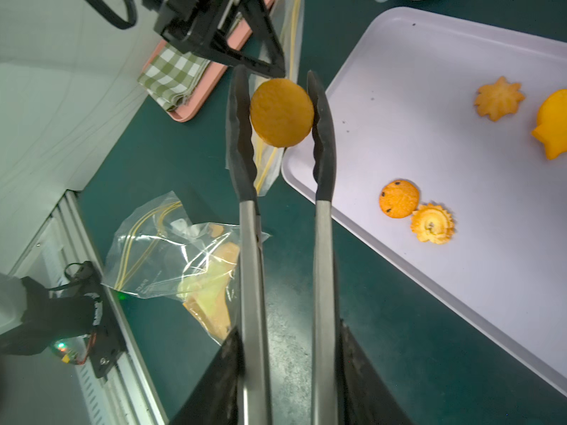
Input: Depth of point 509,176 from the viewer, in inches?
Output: 9.5
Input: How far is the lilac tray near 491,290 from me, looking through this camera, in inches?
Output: 9.0
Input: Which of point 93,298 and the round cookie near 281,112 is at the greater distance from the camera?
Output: point 93,298
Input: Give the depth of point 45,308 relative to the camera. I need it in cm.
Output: 35.1
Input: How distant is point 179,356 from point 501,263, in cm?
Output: 41.8
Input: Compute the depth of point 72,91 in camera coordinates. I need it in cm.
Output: 47.8
